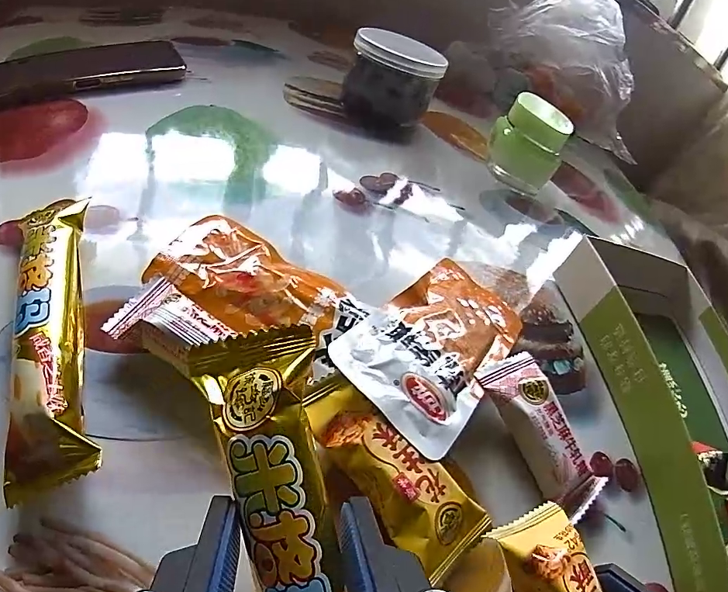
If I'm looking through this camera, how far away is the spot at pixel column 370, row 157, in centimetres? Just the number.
30.6

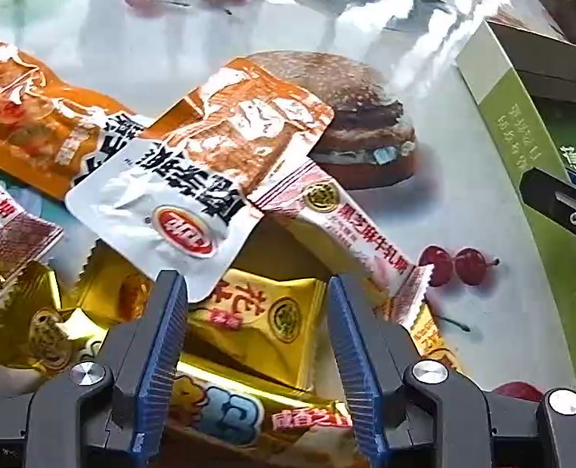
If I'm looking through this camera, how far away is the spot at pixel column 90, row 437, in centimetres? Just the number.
6.9

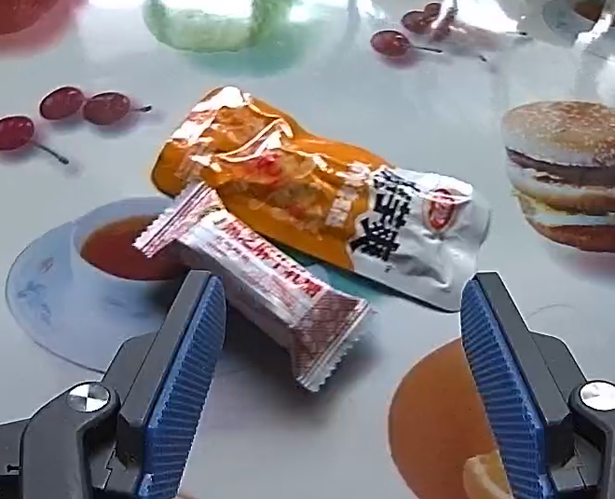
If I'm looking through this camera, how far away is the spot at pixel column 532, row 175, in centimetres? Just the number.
22.6

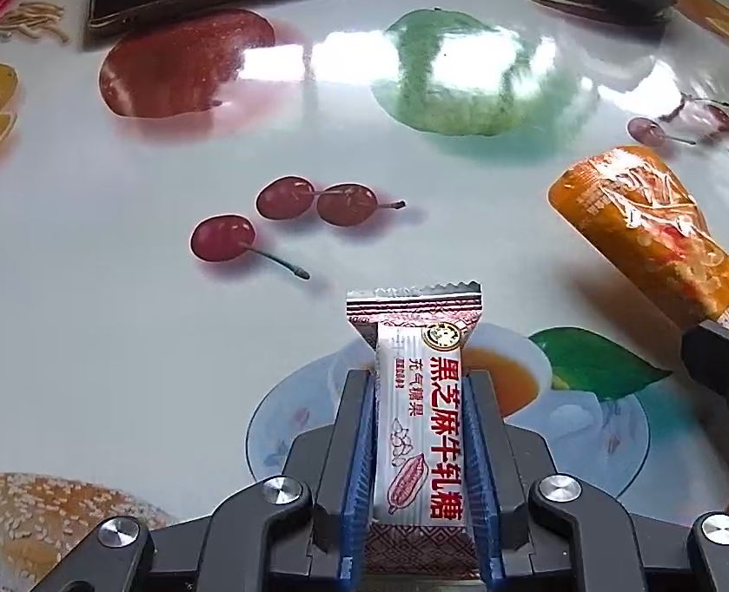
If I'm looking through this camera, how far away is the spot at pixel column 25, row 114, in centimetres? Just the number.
19.7

